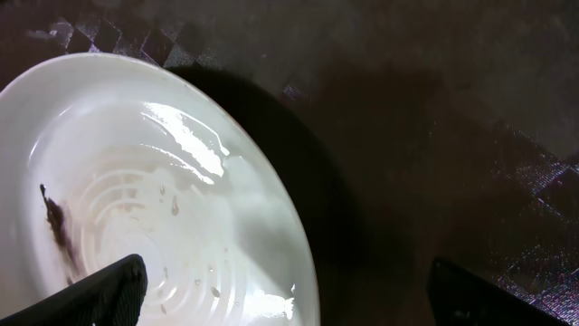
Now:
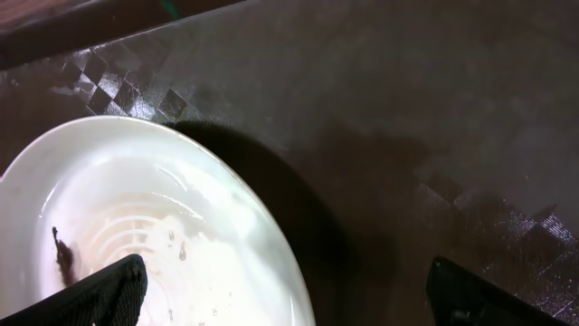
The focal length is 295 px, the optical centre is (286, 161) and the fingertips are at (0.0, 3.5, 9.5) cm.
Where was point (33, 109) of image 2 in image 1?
[8, 56]
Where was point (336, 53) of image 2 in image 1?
out of view
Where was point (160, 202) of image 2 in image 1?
[149, 154]
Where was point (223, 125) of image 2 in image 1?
[214, 65]
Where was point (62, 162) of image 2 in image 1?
[42, 112]
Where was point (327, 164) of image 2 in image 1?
[330, 105]
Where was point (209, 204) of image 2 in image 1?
[201, 154]
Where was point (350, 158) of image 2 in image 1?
[356, 96]
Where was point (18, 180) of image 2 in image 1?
out of view
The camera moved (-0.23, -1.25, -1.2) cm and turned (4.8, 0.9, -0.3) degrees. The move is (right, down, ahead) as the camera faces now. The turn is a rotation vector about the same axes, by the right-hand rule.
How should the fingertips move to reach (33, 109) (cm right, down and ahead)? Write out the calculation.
Same point in image 1: (8, 56)
Lens distortion: small
With the camera's turn undone = (8, 56) rotated by (-4.8, -0.9, 0.3) degrees = (7, 80)
Shift in y = 80 - 109 = -29 px
Pixels from centre = 80 - 161 = -81 px
Depth = (focal length * move down - pixels from centre * move ahead) / shift = (295 * (-1.25) - (-81) * (-1.2)) / (-29) = (-368.75 - 97.2) / (-29) = -465.95 / (-29) = 16.1 cm
Right of the camera ~ -14.0 cm
Down from the camera ~ -2.9 cm
Offset = (right, down, depth) - fingertips = (-14.0, -2.9, 16.1) - (0.0, 3.5, 9.5) = (-14.0, -6.4, 6.6) cm
If I closed now, would that point be between the fingertips? no
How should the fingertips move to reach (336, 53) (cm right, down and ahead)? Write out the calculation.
Same point in image 1: out of view, so can't triangulate
Depth ~ 11.8 cm
Right of the camera = (x - centre x) * depth / focal length = (336 - 286) * 11.8 / 295 = 2.0 cm
Down from the camera = (y - centre y) * depth / focal length = (53 - 161) * 11.8 / 295 = -4.3 cm
Offset = (right, down, depth) - fingertips = (2.0, -4.3, 11.8) - (0.0, 3.5, 9.5) = (2.0, -7.8, 2.3) cm
If I closed now, would that point be between the fingertips? no
